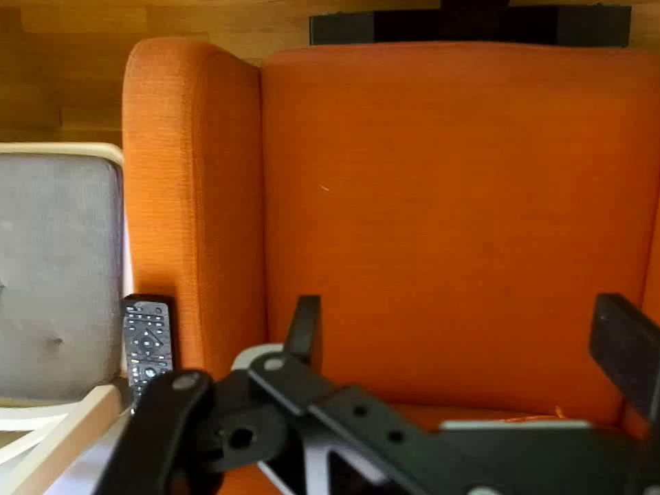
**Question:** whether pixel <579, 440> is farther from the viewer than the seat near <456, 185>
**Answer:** No

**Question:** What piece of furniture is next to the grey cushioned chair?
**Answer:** An orange armchair or sofa.

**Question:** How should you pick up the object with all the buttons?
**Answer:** Grip its sides gently, avoiding the buttons.

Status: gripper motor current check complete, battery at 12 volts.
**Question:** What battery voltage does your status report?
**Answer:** My battery is reported at 12 volts.

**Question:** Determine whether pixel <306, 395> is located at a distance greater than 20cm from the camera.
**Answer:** No

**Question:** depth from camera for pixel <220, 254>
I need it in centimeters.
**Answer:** Around 60.2cm.

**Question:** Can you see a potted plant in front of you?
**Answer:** No, there is no potted plant in view.

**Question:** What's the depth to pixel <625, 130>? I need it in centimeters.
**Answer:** About 65.6cm.

